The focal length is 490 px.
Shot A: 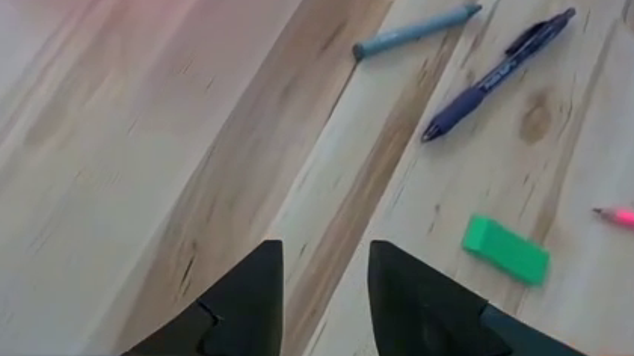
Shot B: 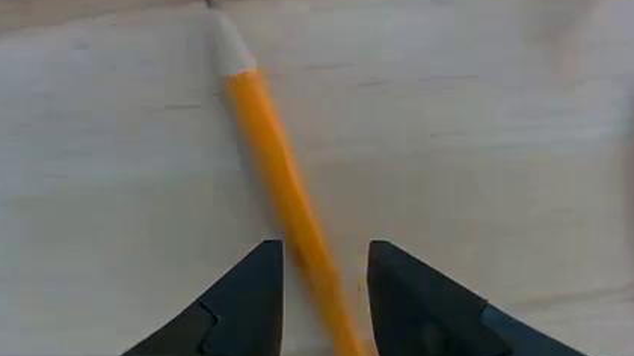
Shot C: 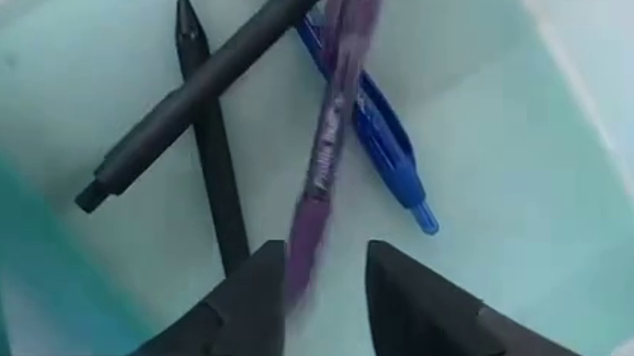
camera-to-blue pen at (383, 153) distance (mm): 165
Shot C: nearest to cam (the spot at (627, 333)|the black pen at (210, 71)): black pen at (210, 71)
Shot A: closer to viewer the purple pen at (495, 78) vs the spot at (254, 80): spot at (254, 80)
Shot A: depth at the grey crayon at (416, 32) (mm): 280
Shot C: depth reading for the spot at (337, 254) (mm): 177
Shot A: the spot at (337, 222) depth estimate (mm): 248
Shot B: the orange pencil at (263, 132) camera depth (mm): 102
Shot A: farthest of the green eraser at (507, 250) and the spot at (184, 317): green eraser at (507, 250)
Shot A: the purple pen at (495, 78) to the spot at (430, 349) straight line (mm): 242
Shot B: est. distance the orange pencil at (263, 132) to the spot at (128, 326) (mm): 57
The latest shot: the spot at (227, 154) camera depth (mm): 159
